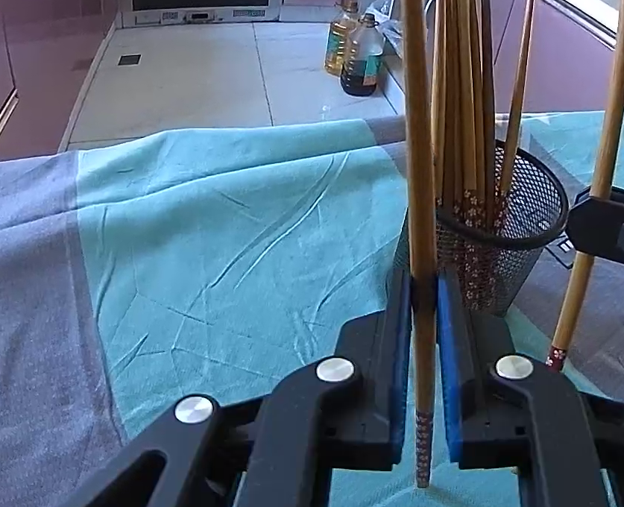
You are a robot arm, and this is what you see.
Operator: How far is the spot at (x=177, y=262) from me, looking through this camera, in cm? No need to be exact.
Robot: 27
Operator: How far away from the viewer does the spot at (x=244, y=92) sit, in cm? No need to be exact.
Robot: 170
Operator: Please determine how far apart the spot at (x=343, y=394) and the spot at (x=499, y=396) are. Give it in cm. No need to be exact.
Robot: 3
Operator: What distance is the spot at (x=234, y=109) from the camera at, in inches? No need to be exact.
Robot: 64
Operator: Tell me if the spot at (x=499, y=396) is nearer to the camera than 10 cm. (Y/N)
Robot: Y
